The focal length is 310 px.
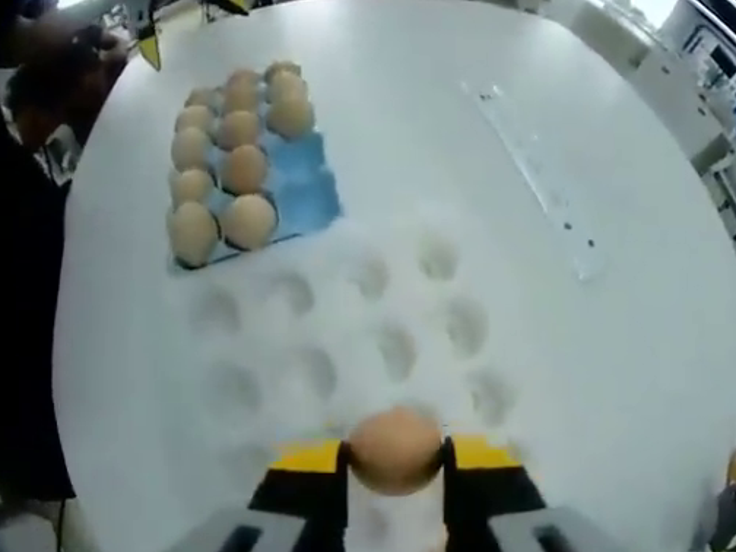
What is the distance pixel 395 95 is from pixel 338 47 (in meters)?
0.154

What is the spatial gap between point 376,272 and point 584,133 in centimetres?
39.1

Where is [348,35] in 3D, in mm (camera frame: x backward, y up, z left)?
(-375, 380, 41)

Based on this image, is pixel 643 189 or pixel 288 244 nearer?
pixel 288 244

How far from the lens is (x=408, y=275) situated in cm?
20.0

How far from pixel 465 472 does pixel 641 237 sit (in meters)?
0.381

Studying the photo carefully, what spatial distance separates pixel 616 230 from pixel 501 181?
0.520ft

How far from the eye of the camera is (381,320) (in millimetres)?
187

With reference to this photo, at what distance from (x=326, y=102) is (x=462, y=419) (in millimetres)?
328

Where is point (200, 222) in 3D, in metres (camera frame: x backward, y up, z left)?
(-0.192, 0.039, 0.119)

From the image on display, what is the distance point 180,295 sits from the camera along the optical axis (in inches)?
7.50

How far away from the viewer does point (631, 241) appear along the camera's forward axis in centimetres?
26.2

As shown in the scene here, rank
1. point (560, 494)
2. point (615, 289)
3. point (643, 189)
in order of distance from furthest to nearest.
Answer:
point (643, 189)
point (615, 289)
point (560, 494)

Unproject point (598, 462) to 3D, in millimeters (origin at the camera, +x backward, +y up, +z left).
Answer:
(-173, -160, -196)

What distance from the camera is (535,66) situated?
39.6 cm

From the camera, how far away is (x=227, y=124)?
219 millimetres

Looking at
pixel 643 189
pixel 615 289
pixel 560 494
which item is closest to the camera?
pixel 560 494

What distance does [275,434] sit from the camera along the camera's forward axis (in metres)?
0.171

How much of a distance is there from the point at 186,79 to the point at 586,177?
0.566m

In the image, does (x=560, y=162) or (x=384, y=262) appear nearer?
(x=384, y=262)

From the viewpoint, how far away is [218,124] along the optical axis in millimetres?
238

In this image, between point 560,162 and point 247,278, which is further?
point 560,162

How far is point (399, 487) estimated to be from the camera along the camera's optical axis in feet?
0.288
